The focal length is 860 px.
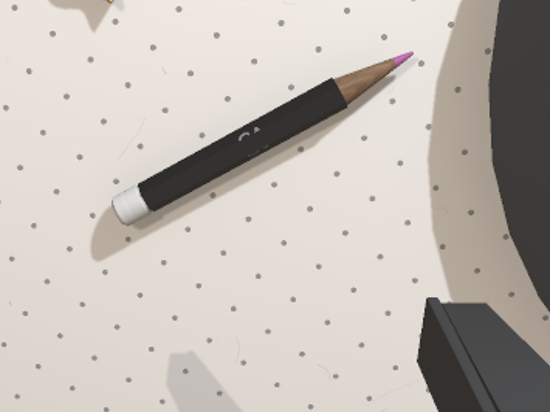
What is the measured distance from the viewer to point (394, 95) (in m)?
0.254

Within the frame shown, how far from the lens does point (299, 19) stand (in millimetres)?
246

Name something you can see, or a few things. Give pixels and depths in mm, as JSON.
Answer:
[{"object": "pencil", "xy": [248, 141], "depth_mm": 245}]

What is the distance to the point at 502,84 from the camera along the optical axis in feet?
0.789

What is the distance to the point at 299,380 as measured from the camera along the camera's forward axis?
276mm

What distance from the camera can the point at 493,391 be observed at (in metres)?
0.102

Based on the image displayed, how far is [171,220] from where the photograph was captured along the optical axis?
259 mm

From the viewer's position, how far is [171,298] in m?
0.266
